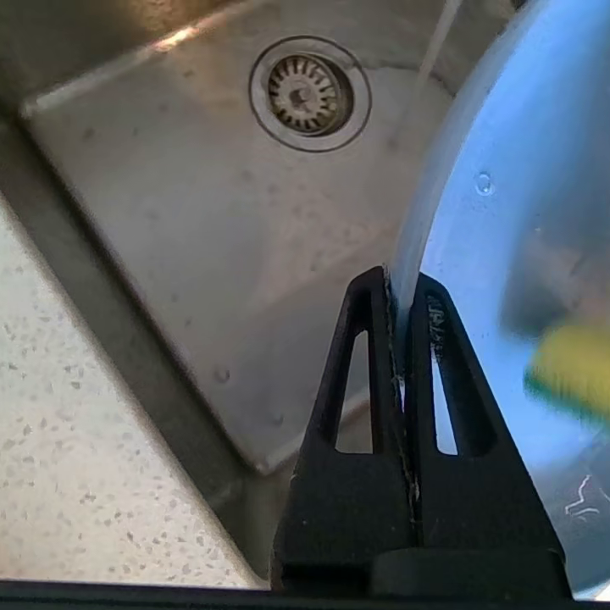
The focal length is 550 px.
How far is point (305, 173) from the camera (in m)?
0.513
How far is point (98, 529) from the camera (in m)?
0.240
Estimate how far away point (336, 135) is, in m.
0.528
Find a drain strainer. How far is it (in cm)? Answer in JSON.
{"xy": [310, 85], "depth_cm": 52.8}
